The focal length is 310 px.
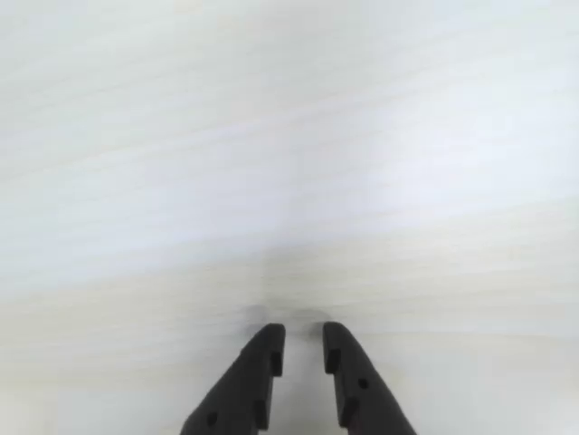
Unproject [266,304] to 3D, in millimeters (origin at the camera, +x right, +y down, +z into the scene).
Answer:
(1, 28, 129)

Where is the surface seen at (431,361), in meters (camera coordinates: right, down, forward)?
(0.063, 0.046, 0.118)

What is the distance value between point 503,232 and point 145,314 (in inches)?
5.71

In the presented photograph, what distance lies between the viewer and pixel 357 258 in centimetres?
12.3

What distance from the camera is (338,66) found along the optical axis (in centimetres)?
12.3

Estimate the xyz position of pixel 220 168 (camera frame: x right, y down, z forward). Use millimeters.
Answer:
(-18, -29, 132)

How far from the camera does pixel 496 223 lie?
114 mm

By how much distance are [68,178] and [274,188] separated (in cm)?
9.2

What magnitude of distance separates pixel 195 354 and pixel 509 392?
4.75 inches

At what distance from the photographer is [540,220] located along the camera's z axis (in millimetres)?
111

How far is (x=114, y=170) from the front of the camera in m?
0.14

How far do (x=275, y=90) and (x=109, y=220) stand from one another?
0.299ft

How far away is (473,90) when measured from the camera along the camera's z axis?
0.12 metres

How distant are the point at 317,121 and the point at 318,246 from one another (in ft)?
0.16

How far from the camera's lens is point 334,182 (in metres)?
0.12

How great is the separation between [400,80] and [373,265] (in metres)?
0.07

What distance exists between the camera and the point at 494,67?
0.372ft

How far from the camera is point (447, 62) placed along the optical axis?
116mm
